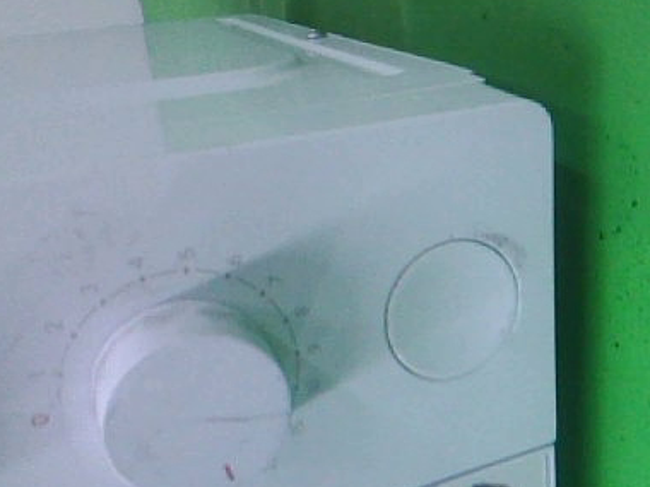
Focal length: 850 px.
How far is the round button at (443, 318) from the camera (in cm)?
20.0
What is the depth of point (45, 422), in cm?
17.2
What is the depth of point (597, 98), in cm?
20.7
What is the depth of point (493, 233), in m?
0.199
